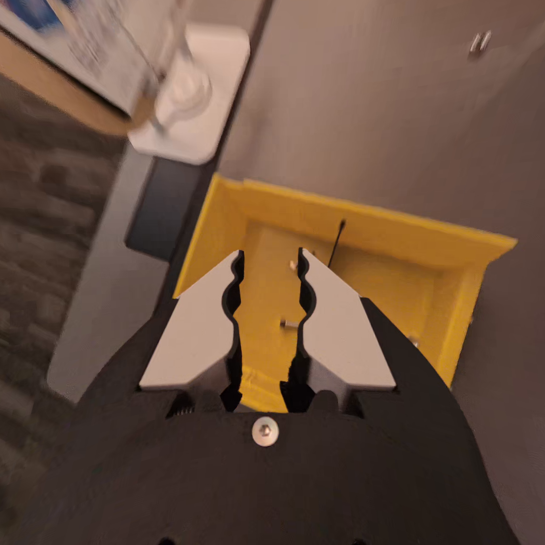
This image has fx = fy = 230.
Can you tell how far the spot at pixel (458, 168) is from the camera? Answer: About 0.291m.
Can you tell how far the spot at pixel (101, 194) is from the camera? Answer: About 1.298m.
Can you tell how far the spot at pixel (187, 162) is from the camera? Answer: About 0.371m.
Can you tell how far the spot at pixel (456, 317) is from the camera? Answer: About 0.234m.
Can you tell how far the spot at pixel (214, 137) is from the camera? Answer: About 0.362m.
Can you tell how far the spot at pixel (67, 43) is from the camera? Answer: About 0.181m.
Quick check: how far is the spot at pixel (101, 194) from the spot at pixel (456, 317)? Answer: They're about 1.648m apart.
